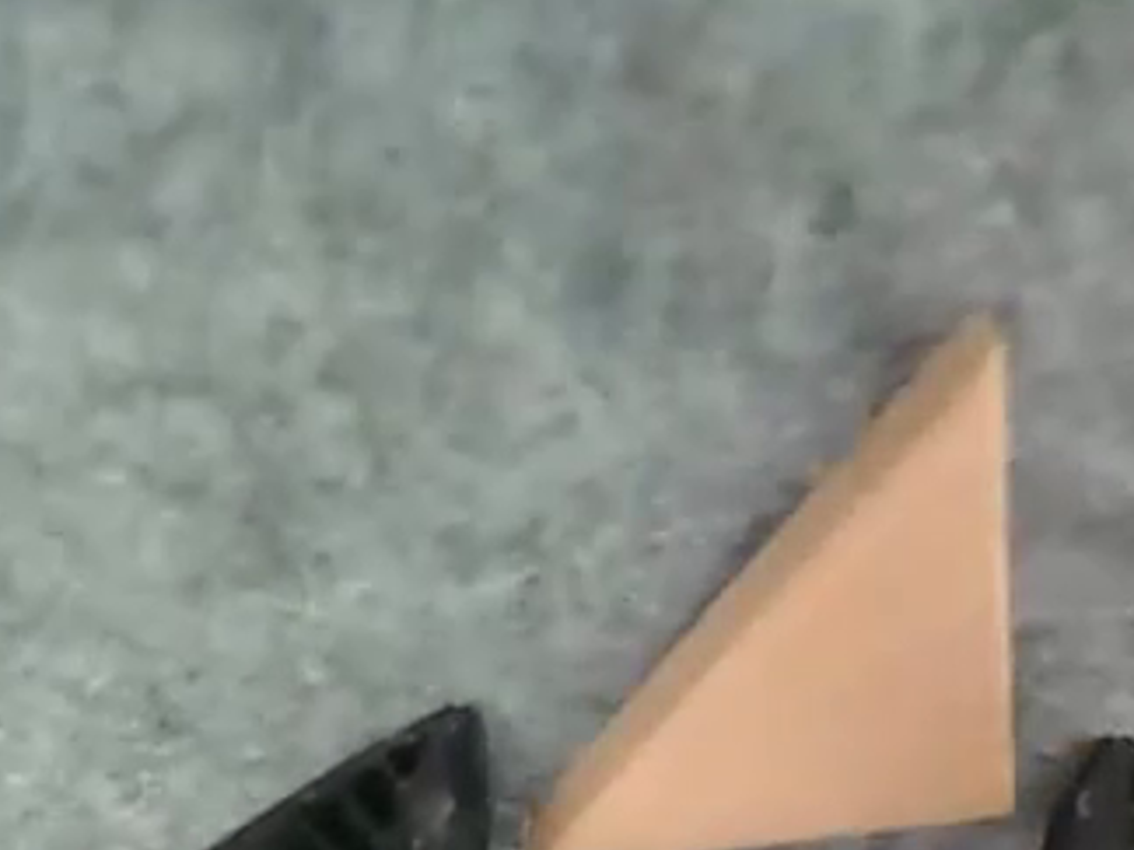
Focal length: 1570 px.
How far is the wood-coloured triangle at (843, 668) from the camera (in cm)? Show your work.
Physical size ≈ 2.5 cm
Edges: (737, 576), (1006, 810)
Size in pixels = sqrt((1006 - 737)^2 + (810 - 576)^2) = 357 px
Distance = focal length * physical size / size in pixels = 1570 * 2.5 / 357 = 11.0 cm
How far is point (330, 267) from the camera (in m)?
0.102
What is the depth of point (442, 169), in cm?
10.0
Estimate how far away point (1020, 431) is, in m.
0.108
